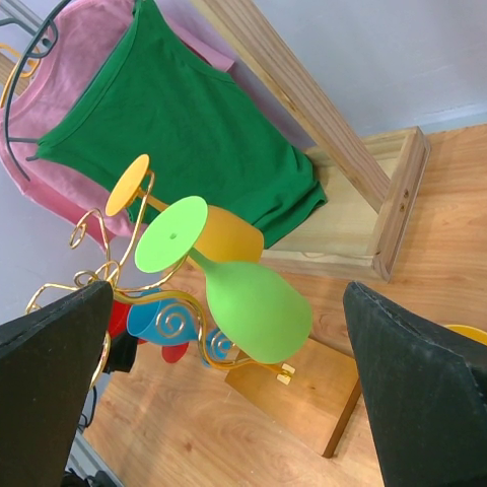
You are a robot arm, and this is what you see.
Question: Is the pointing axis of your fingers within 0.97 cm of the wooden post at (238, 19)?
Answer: no

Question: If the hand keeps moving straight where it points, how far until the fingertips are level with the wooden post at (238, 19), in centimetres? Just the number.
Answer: 32.7

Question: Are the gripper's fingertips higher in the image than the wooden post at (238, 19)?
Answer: no

